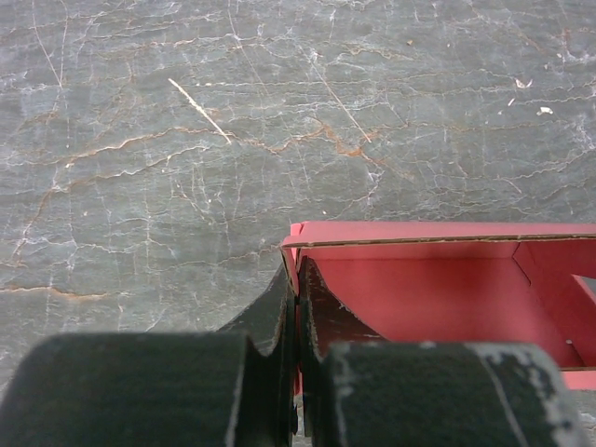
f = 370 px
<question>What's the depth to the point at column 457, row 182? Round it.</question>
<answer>22 centimeters</answer>
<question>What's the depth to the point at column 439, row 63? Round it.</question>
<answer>26 centimeters</answer>
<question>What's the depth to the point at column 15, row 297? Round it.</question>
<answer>20 centimeters</answer>
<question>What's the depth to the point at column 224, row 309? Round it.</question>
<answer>20 centimeters</answer>
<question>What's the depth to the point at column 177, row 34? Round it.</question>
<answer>26 centimeters</answer>
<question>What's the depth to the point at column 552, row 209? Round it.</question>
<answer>22 centimeters</answer>
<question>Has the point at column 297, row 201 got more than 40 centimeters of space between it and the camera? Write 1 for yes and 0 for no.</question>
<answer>0</answer>
